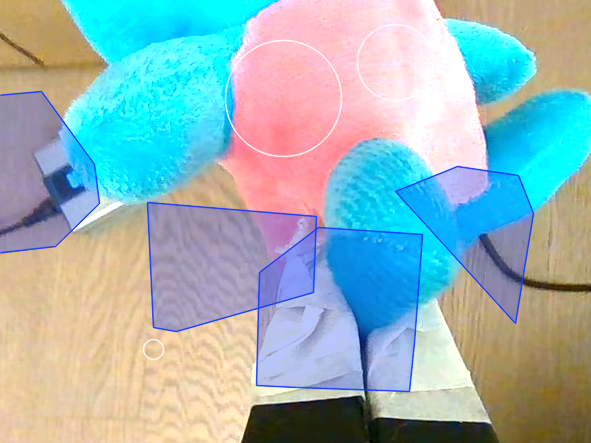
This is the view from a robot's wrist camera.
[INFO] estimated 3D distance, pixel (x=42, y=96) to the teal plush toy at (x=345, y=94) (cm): 61
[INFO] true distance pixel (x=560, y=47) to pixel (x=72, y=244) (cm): 61
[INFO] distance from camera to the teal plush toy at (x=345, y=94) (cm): 12
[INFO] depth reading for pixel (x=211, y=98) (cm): 13
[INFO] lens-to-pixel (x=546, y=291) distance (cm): 59
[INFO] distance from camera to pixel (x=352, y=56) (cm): 12
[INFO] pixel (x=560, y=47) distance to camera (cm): 61
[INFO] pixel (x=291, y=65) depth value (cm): 13
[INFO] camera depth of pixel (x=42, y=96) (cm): 63
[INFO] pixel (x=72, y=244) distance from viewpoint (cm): 62
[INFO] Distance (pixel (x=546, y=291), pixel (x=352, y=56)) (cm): 55
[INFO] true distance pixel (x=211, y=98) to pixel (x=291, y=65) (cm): 2
